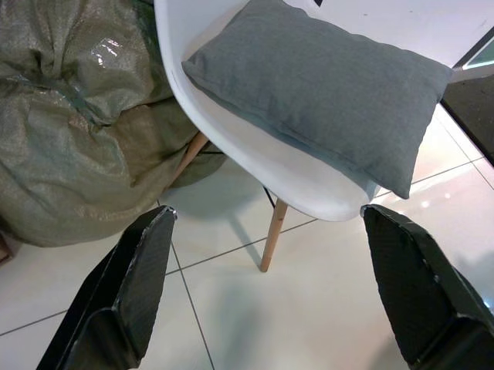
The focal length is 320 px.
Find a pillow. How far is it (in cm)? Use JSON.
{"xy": [329, 90], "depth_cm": 48.8}
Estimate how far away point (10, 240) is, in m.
0.818
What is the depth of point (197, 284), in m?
0.827
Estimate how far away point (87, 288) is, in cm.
7.1
